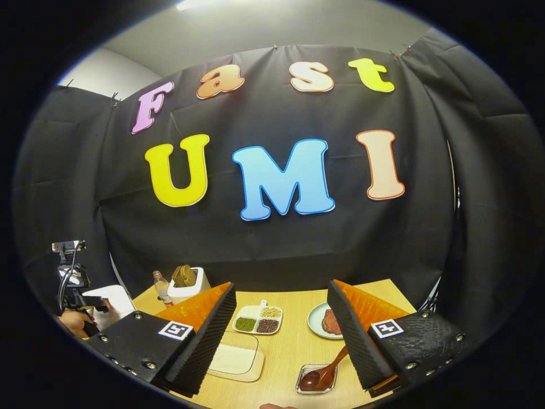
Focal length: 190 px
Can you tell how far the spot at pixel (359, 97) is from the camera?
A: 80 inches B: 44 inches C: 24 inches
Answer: C
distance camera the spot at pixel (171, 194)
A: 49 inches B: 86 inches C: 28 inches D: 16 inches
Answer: C
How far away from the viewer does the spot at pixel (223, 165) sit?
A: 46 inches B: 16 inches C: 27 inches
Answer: C
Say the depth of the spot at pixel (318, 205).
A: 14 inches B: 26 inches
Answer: B
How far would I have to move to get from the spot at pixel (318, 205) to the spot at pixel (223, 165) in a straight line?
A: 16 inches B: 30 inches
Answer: A
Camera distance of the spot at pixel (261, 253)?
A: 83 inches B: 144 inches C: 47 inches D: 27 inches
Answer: D
